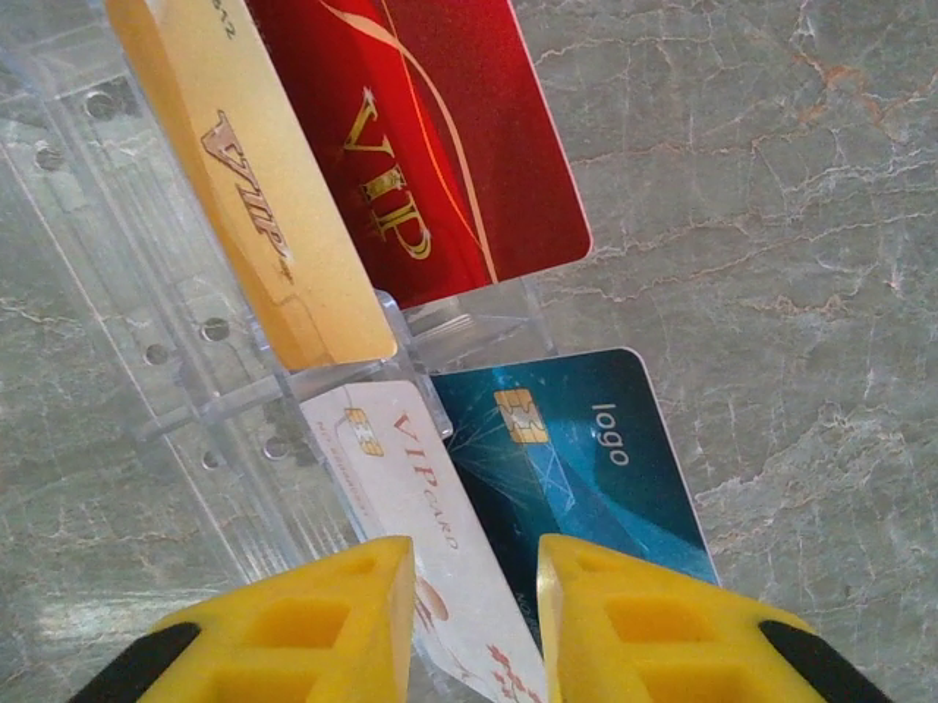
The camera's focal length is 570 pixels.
measured fingertip distance to the red card near (437, 235) (metres) ... 0.056
TCP line-up move for the blue card near (559, 445) (metres) ... right: 0.014 / up: 0.013
end effector to the blue card near (559, 445) axial (metres) ... 0.014
